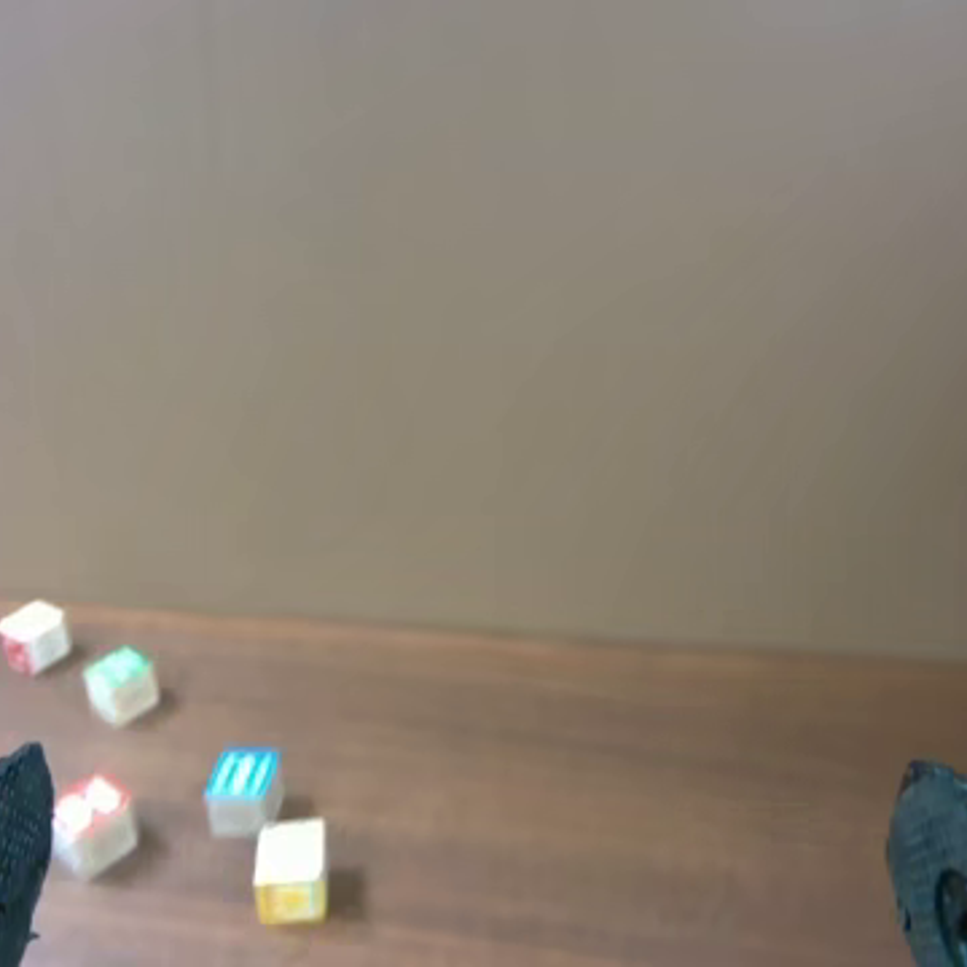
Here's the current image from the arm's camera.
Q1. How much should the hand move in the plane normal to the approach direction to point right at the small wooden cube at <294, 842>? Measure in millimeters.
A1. 84 mm left; 246 mm down

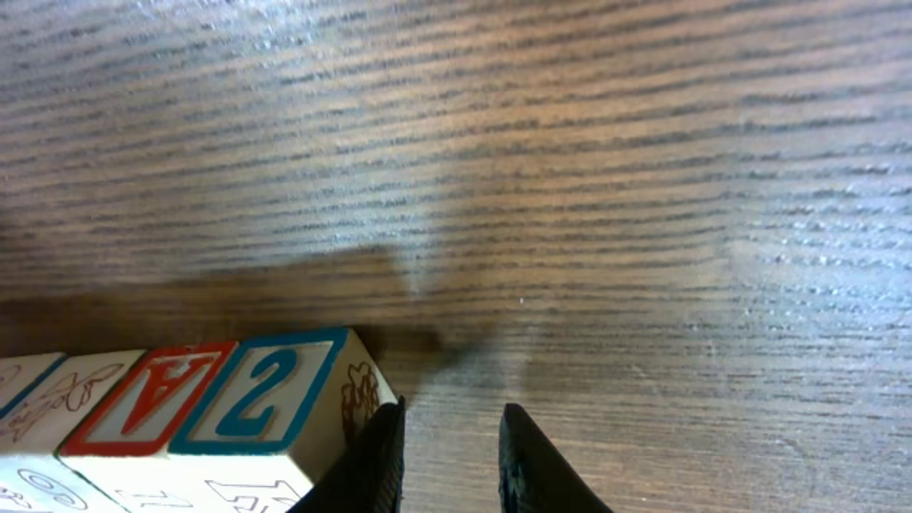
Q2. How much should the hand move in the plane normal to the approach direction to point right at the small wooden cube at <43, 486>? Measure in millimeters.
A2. 88 mm left; 16 mm down

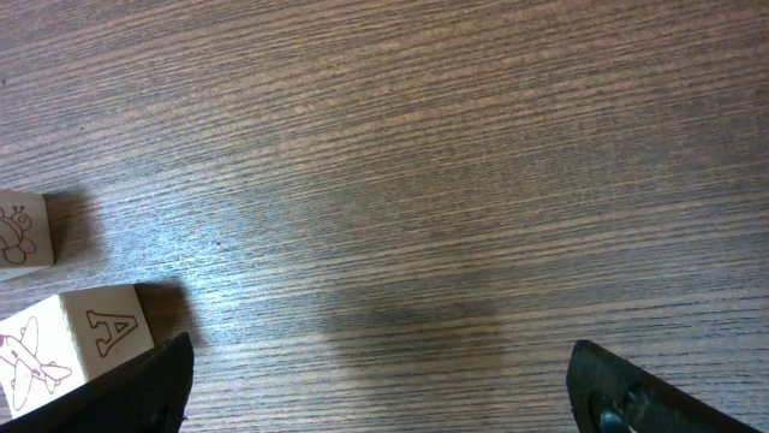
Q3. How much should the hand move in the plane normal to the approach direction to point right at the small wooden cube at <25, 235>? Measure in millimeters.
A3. 132 mm left; 5 mm up

